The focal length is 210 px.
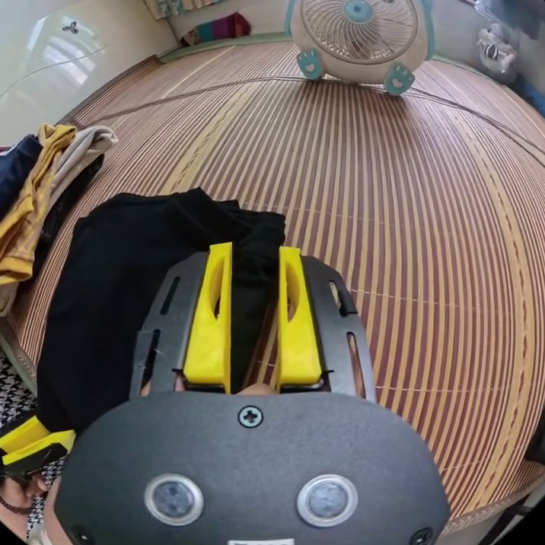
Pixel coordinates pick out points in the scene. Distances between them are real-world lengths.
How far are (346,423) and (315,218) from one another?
0.195 m

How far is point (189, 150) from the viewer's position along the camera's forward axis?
29.0cm

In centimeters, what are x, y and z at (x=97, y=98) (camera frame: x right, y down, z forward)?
(-83.9, -82.2, 58.1)

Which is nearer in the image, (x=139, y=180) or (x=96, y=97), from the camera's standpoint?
(x=139, y=180)

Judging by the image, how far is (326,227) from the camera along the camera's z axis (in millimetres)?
208

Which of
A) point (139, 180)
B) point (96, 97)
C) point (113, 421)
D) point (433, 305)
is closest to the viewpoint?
point (113, 421)

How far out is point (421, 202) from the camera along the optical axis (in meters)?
0.207

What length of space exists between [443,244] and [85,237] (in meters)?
0.428

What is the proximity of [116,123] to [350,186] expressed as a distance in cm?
73.6

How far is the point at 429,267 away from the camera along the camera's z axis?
0.587 ft

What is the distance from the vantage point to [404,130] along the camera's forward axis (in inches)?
10.36

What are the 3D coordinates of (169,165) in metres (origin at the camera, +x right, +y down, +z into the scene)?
(-0.160, -0.165, 0.282)

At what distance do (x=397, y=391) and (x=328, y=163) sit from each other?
0.844 feet

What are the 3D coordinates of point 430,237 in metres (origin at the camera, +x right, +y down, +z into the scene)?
(0.168, -0.033, 0.190)

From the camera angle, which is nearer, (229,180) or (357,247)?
(357,247)

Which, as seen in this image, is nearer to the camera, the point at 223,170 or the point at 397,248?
the point at 397,248

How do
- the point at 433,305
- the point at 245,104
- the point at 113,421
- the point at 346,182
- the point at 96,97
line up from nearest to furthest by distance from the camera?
1. the point at 113,421
2. the point at 433,305
3. the point at 346,182
4. the point at 245,104
5. the point at 96,97

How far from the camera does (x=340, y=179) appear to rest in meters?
0.231

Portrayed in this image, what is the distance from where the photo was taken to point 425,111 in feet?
0.935

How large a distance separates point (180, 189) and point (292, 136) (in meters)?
0.179

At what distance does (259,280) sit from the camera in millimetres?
171

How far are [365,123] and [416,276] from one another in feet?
0.854

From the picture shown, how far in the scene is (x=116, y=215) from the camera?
212mm
